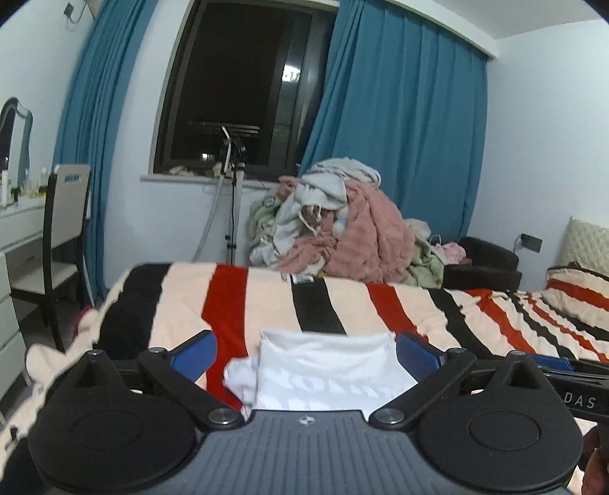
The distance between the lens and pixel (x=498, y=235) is one thousand seven hundred ninety millimetres.
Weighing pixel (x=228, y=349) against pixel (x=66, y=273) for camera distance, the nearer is pixel (x=228, y=349).
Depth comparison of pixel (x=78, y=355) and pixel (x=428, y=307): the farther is pixel (x=428, y=307).
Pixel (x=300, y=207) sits one thousand three hundred twenty-nine millimetres from the camera.
